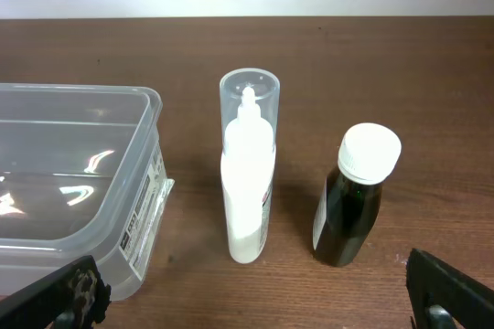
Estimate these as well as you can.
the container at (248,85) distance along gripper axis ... 0.080m
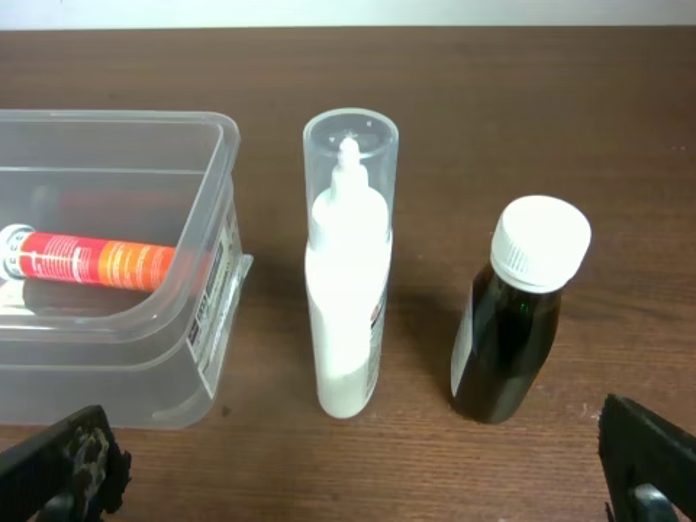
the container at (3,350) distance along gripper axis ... 0.066m
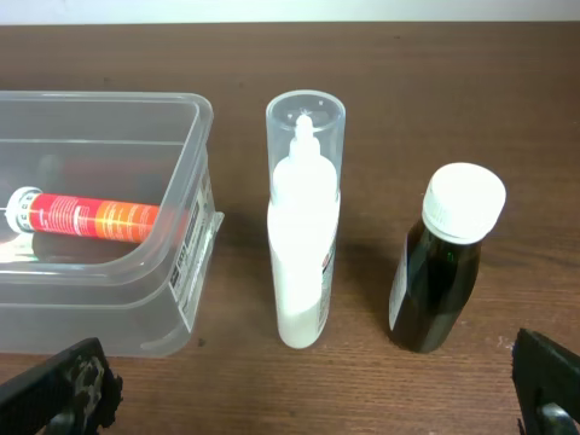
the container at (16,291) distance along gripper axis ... 0.066m
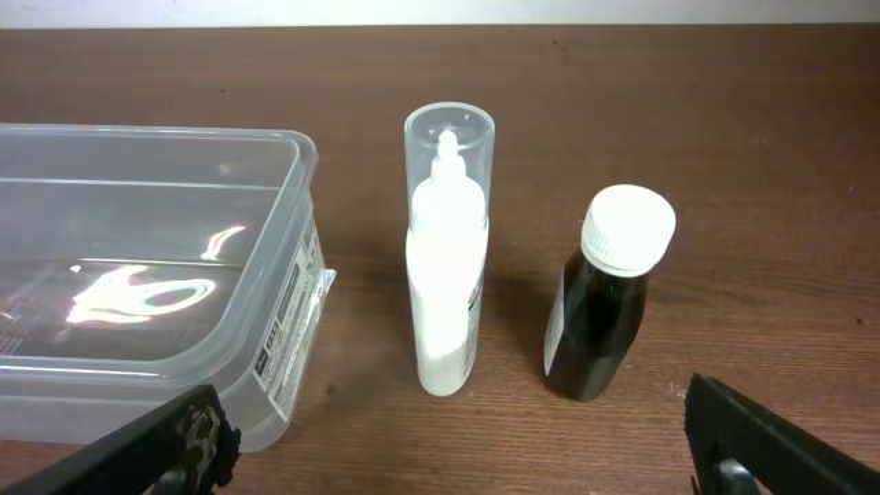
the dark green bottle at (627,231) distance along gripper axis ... 0.070m
